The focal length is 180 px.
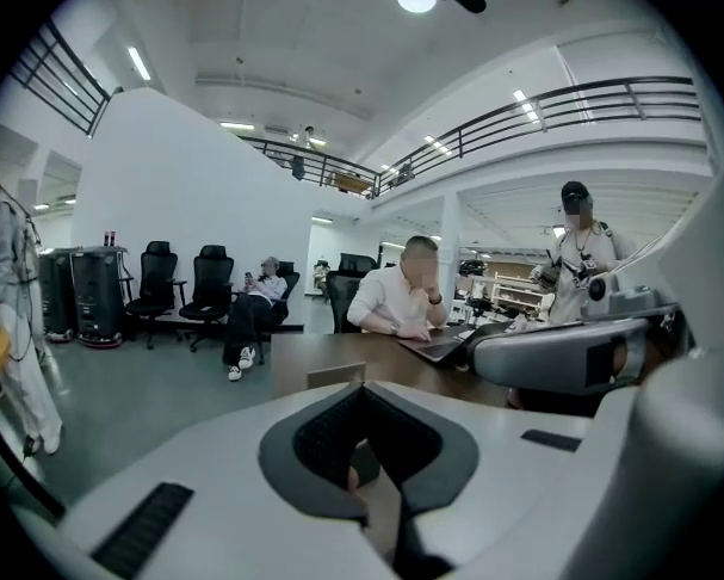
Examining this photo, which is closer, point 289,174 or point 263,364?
point 263,364

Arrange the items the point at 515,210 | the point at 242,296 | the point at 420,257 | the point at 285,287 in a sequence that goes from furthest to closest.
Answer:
the point at 515,210, the point at 285,287, the point at 242,296, the point at 420,257

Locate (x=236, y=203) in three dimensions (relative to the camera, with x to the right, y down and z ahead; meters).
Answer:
(-1.627, -1.140, 1.940)

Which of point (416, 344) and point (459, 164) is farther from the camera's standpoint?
point (459, 164)

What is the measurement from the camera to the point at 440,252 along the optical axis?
253.1 cm

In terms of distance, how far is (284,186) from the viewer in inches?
88.50

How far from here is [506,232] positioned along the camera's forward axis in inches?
150.26

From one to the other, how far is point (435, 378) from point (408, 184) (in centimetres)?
358.1

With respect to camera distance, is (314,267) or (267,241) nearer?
(267,241)

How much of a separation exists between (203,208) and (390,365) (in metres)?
2.718

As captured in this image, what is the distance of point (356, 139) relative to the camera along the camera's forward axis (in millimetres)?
5139

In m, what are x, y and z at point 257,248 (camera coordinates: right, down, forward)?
(-1.384, -0.551, 2.151)

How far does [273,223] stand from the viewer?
223.3cm

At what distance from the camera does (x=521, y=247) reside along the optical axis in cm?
167.7

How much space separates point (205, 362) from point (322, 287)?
3.782 m

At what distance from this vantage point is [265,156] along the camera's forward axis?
6.656ft

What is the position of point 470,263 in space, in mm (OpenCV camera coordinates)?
(1526, -384, 2303)

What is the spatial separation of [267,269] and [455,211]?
2.675 metres

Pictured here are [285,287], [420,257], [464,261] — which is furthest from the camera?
[464,261]

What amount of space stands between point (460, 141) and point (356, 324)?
3.500 metres

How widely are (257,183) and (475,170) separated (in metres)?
2.981

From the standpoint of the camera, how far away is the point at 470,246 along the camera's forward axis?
2293 millimetres

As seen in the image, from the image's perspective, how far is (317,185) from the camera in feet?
12.347
